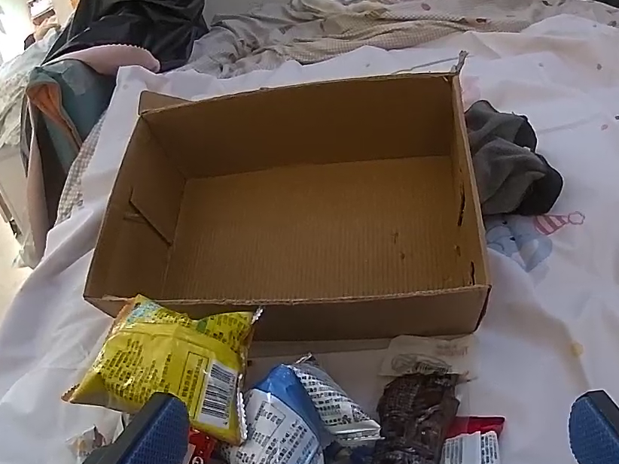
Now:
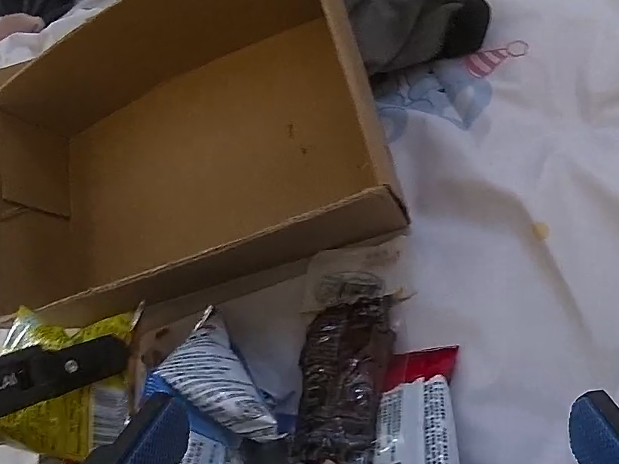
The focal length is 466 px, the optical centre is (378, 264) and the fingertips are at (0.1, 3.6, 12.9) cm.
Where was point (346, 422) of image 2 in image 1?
[420, 450]
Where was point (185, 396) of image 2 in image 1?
[307, 390]
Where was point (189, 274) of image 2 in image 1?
[289, 321]
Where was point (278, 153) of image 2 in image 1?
[380, 252]
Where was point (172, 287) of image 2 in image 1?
[267, 331]
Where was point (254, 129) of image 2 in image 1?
[362, 227]
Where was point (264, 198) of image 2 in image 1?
[361, 283]
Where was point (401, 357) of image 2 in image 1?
[462, 418]
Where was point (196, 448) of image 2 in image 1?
[300, 433]
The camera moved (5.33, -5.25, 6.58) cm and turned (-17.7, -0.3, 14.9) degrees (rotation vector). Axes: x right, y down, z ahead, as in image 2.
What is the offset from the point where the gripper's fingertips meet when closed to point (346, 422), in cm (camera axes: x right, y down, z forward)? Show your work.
In image 1: (420, 450)
Lens distortion: small
With the camera's turn undone = (420, 450) rotated by (17.7, 0.3, -14.9) degrees = (445, 283)
Shift in y = 283 − 422 = -139 px
Pixels from centre = 283 − 264 = 19 px
Depth = (focal length × move down − pixels from centre × move ahead) ÷ shift = (466 × (-5.25) − 19 × 6.58) ÷ (-139) = (-2446.5 − 125.02) ÷ (-139) = -2571.52 ÷ (-139) = 18.5 cm
Right of the camera ≈ -1.3 cm
Down from the camera ≈ 6.6 cm
From the fingertips = (right, down, depth) − fingertips = (-1.3, 6.6, 18.5) − (0.1, 3.6, 12.9) = (-1.4, 3.0, 5.6) cm
If I closed now, would that point be between the fingertips? no
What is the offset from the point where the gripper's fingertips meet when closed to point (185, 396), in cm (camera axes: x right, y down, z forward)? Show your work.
In image 1: (307, 390)
Lens distortion: too large to triangulate
Depth ≈ 17.5 cm
Right of the camera ≈ -8.0 cm
Down from the camera ≈ 5.4 cm
From the fingertips = (right, down, depth) − fingertips = (-8.0, 5.4, 17.5) − (0.1, 3.6, 12.9) = (-8.1, 1.8, 4.6) cm
If I closed now, would that point be between the fingertips? no
